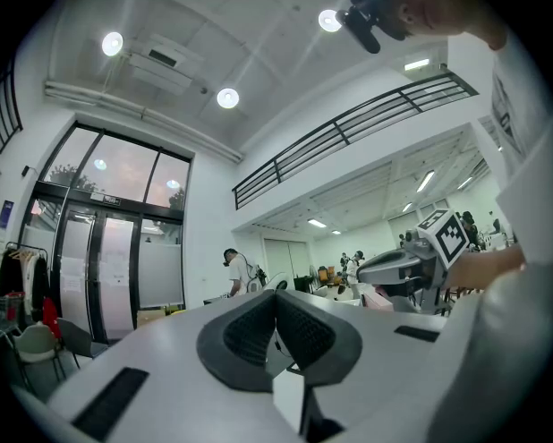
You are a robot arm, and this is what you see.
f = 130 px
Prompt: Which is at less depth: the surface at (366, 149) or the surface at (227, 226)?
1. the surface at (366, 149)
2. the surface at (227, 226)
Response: 1

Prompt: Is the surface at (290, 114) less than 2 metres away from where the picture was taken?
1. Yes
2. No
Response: 2

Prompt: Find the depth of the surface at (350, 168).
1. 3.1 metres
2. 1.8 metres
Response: 2

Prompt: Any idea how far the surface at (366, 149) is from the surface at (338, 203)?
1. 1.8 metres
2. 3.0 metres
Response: 1

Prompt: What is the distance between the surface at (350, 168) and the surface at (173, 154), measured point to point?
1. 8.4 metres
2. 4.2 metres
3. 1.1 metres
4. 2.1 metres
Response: 2

